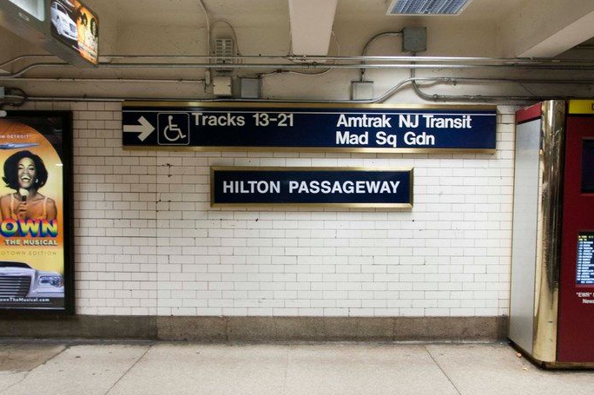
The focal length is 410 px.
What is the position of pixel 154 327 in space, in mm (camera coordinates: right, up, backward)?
(-1606, -1470, -4642)

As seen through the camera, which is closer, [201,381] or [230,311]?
[201,381]

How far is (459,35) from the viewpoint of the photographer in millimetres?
4533

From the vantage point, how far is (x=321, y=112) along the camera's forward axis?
4463mm

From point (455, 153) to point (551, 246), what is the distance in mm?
1342

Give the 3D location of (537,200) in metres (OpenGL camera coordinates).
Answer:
(2.38, -0.03, -3.94)

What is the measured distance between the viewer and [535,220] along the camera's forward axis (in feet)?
13.0

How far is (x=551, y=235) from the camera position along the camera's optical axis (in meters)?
3.82

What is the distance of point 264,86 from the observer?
4582 mm

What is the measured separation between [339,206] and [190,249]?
5.66 feet

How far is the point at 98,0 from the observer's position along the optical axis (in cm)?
417

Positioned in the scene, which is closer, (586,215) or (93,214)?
(586,215)

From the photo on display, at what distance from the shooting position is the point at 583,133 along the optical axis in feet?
12.3

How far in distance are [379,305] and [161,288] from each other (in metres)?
2.46

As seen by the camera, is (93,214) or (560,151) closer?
(560,151)

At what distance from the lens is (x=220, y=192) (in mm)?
4519

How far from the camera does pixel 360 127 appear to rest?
4.45m

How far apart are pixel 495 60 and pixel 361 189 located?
6.39ft

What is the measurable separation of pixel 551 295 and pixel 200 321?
3.65m

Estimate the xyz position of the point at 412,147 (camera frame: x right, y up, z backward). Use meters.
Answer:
(1.28, 0.55, -4.44)

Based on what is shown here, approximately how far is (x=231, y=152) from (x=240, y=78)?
0.82 metres
